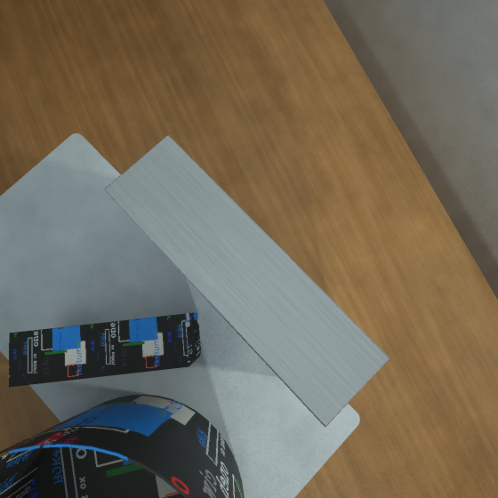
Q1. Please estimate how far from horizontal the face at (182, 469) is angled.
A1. 87 deg

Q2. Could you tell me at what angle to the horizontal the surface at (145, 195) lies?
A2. 0 deg

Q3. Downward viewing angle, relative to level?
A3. 80 deg

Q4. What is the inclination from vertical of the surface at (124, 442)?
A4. 3 deg

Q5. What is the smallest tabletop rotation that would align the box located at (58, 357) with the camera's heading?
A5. 84 deg

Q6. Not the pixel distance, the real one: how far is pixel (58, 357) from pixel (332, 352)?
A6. 22 cm

